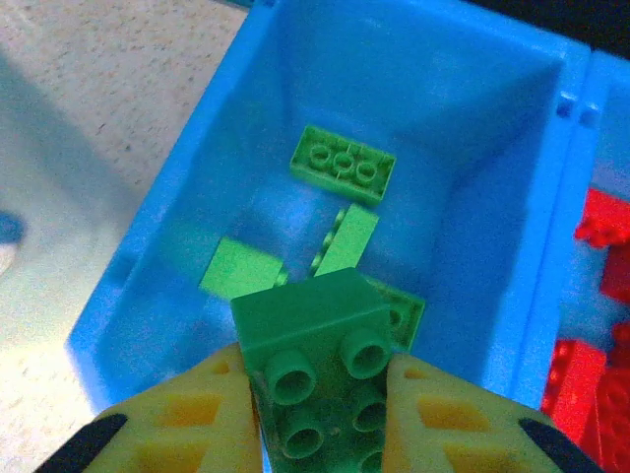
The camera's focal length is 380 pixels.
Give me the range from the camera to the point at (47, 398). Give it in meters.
0.227

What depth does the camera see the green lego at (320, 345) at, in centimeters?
7.8

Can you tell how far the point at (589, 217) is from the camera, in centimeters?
23.9

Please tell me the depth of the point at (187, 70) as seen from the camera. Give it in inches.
11.4

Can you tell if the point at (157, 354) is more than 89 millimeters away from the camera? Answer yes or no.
yes

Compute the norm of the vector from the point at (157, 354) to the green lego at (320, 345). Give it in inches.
5.7

